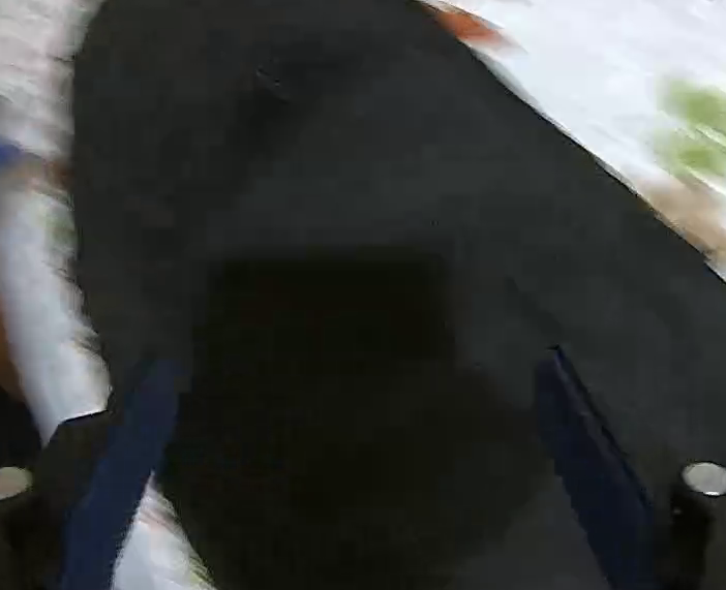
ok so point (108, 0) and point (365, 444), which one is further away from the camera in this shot point (108, 0)
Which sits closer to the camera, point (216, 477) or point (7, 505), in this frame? point (7, 505)
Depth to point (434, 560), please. ~0.257 m
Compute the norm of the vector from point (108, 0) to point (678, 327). ~0.376 m
